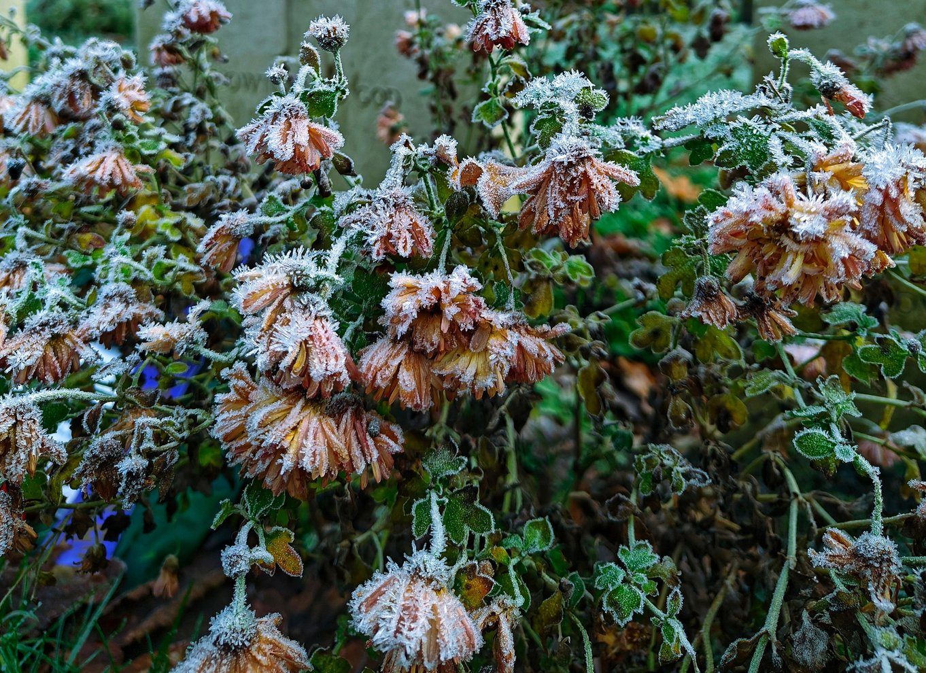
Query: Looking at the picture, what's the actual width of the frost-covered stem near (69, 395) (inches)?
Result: It measures about 0.2 in.
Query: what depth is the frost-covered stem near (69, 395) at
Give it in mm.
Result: 410 mm, roughly.
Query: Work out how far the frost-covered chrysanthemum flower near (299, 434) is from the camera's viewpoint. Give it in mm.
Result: 366 mm.
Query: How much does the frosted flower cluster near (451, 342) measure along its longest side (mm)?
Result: It measures roughly 76 mm.
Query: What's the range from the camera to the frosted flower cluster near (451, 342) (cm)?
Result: I'd estimate 37.5 cm.
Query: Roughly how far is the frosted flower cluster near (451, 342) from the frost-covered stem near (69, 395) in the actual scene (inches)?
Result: Straight line: 6.6 in.
